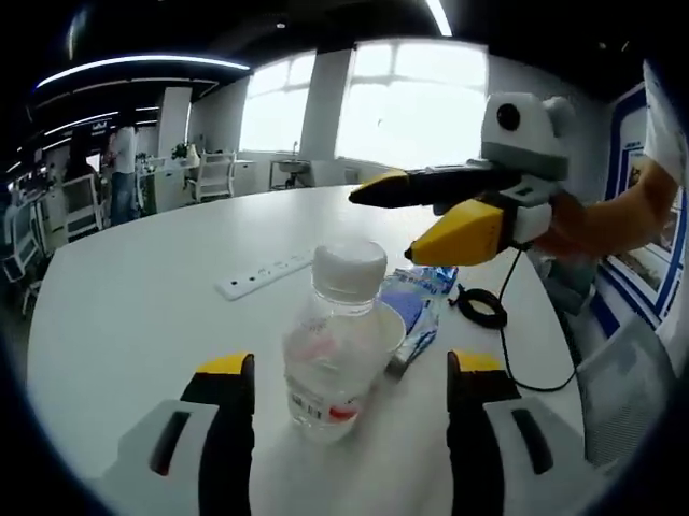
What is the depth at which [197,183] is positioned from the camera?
6.911ft

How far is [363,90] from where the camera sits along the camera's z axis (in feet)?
7.492

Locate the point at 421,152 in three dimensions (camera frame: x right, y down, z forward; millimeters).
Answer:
(777, -1138, 2226)

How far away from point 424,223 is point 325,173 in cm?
89.0

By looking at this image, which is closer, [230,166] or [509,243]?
[509,243]

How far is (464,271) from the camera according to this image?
1.690ft

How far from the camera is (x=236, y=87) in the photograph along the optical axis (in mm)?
3249

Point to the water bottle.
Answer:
(332, 341)

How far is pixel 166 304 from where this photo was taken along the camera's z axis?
0.815 ft

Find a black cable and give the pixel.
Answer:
[491, 316]

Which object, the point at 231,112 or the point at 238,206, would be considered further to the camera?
the point at 231,112

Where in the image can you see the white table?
(139,312)

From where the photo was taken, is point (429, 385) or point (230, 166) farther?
point (230, 166)

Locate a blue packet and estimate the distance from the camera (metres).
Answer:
(419, 302), 0.353 metres

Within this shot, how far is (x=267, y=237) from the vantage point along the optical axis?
0.528 meters

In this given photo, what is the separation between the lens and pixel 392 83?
2.075 metres

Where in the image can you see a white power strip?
[267,277]

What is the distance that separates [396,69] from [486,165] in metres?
2.847

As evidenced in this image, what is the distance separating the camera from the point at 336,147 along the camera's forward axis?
266.2 cm

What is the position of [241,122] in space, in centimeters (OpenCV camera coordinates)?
(-209.0, -255.7, 342.2)

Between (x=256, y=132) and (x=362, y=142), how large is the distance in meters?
2.141

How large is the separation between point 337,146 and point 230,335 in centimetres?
284.6
